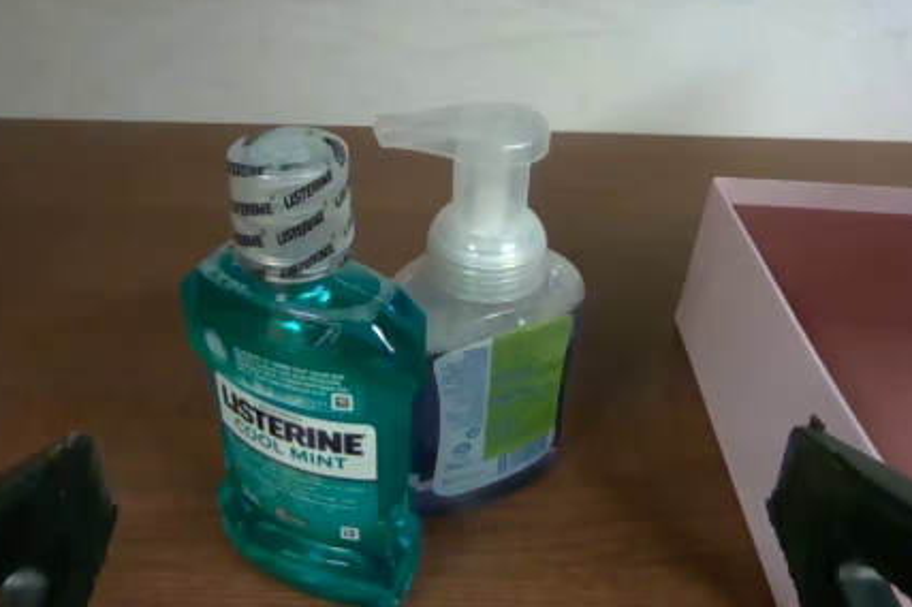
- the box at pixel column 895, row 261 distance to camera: 36.5 cm
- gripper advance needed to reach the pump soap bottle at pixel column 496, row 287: 12.7 cm
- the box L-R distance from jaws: 23.8 cm right
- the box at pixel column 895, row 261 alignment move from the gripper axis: 23.8 cm right; 10.7 cm down
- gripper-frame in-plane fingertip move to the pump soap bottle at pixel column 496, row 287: 1.7 cm right; 4.8 cm down
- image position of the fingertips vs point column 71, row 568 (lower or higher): higher
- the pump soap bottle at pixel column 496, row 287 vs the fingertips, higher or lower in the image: higher
